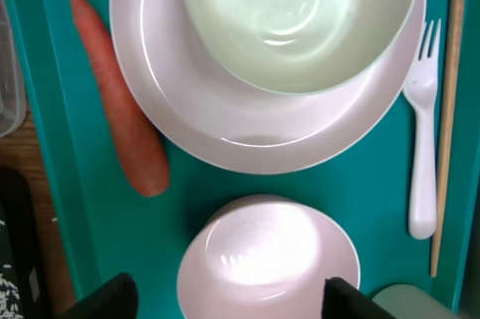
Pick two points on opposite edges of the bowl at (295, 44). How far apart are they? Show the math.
Real span ≈ 10.2 cm
Edges: (205, 45), (390, 45)
Apparent span = 390 - 205 = 185 px
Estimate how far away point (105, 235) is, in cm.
24.4
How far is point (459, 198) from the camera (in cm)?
24.2
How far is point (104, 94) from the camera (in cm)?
19.6
